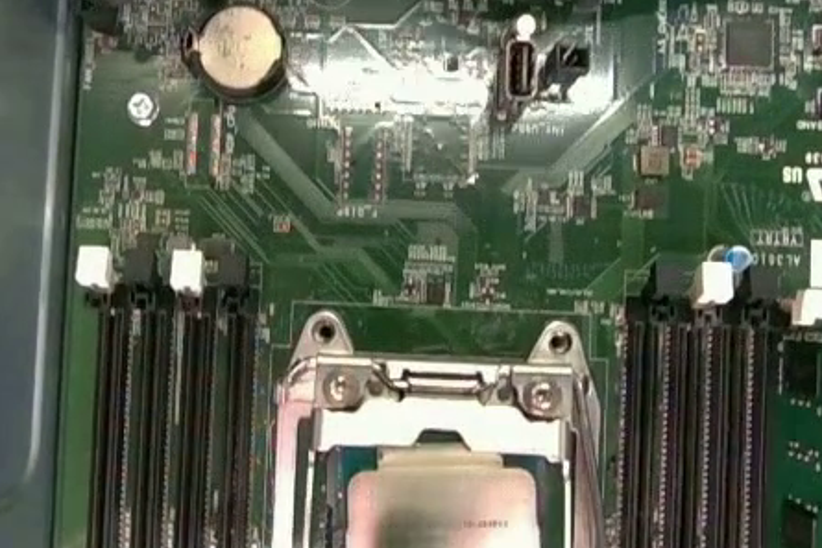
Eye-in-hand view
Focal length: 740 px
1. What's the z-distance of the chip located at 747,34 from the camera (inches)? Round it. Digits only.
7
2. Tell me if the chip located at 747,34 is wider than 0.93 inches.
Nope.
